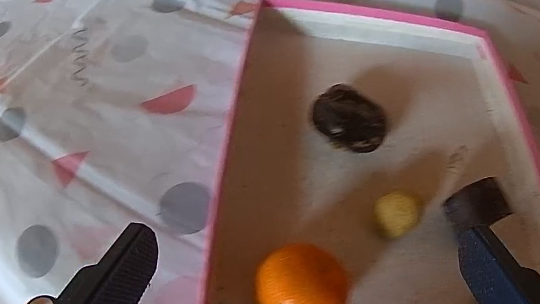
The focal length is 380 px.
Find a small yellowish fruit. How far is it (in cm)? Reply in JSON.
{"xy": [396, 213], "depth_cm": 18.1}
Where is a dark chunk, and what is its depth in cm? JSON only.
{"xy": [480, 202], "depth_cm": 17.8}
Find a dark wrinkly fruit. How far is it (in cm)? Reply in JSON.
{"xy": [348, 117], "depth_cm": 20.6}
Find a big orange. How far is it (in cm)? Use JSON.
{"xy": [301, 288], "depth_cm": 13.9}
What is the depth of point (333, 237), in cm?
19.1
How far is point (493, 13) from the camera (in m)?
0.342
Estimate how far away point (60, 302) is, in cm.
6.4
